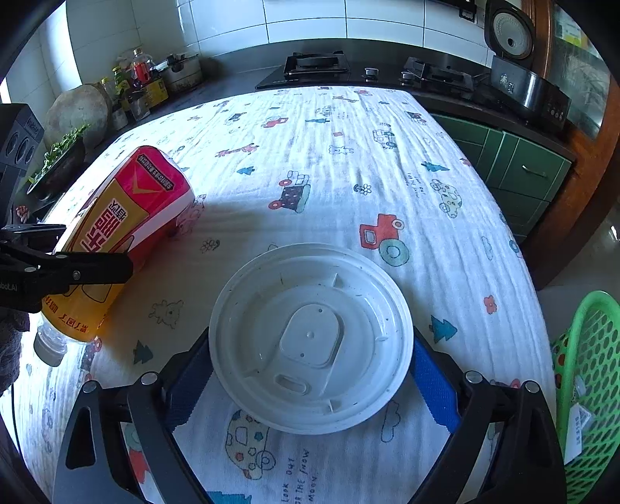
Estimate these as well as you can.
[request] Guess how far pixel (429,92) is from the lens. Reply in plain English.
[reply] Approximately 45.1 cm.
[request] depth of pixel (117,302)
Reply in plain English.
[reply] 14.1 cm, roughly.
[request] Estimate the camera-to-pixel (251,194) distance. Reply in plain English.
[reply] Maybe 19.2 cm.
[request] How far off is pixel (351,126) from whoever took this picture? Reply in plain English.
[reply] About 26.1 cm from the camera.
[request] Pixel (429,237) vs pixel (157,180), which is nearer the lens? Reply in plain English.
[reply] The closer one is pixel (157,180).
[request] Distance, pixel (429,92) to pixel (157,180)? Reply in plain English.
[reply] Approximately 66.3 cm.
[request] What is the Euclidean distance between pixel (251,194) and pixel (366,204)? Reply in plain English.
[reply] Just about 9.5 cm.
